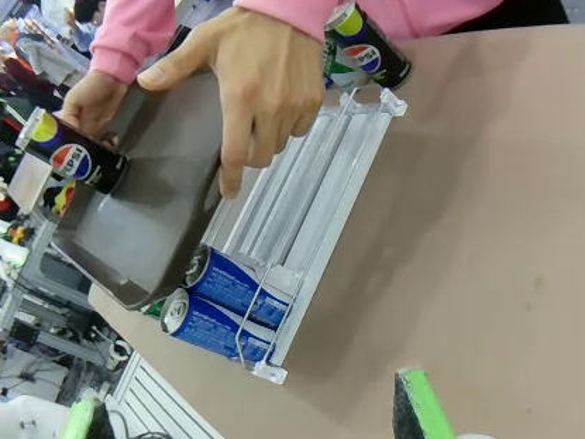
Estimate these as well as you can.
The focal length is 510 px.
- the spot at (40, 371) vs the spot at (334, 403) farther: The spot at (40, 371)
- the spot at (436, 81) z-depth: 62.1 cm
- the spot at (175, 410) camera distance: 93.2 cm
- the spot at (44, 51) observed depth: 409.0 cm
